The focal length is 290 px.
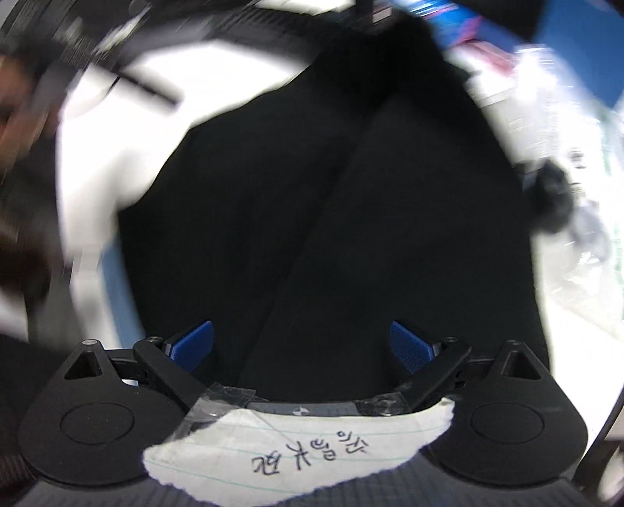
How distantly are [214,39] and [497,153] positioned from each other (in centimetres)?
45.2

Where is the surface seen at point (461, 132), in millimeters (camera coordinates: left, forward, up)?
(-144, 215, 113)

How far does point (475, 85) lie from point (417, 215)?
0.859ft

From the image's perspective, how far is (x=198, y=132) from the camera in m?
0.24

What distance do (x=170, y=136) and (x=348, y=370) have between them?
303 mm

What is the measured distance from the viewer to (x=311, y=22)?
32.2cm

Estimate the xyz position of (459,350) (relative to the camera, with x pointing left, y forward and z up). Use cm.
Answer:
(-5.1, 8.1, -3.0)

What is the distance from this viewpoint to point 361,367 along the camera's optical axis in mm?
166

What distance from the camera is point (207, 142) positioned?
0.24 m

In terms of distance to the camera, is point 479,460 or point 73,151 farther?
point 73,151

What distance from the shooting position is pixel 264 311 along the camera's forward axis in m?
0.18

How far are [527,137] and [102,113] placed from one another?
586mm

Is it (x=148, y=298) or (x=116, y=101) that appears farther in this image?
(x=116, y=101)

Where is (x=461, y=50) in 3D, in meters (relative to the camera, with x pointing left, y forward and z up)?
(-0.255, 0.320, 0.330)

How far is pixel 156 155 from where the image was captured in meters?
0.28

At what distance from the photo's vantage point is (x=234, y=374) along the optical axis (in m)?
0.17

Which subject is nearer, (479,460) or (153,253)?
(479,460)

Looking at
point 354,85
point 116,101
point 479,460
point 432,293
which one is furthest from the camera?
point 116,101

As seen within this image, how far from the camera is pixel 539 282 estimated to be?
19.1cm

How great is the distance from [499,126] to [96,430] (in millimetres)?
353

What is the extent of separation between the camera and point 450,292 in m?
0.18

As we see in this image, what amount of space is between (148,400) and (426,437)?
63mm

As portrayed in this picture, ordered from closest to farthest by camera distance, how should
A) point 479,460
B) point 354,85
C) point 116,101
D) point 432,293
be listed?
point 479,460
point 432,293
point 354,85
point 116,101
